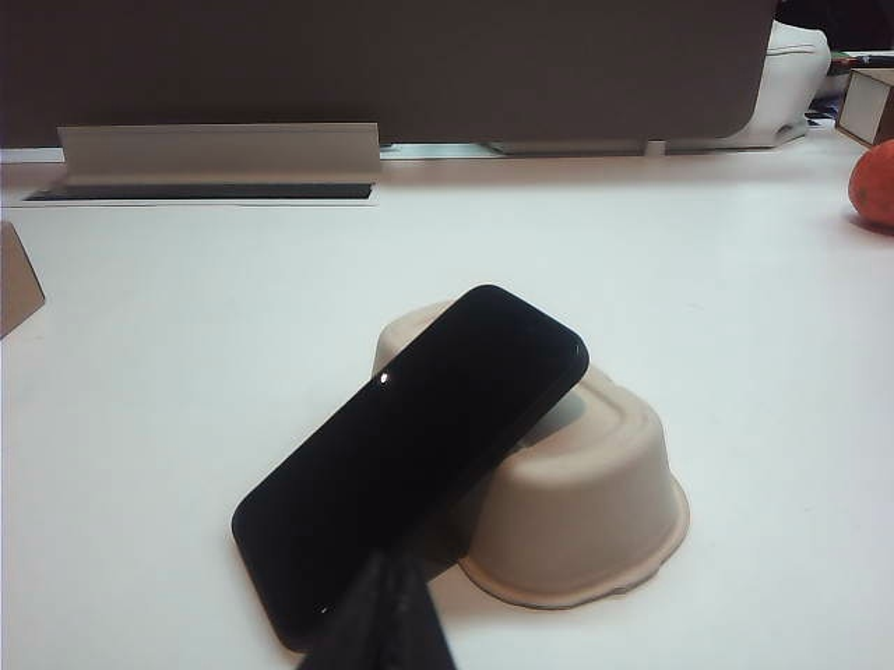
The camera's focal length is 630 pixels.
The physical width of the off-white rounded pulp stand comes out to 9.6 cm.
Looking through the camera, the flat glossy black phone is about 25.2 cm away.
Looking through the camera, the off-white rounded pulp stand is about 24.7 cm away.
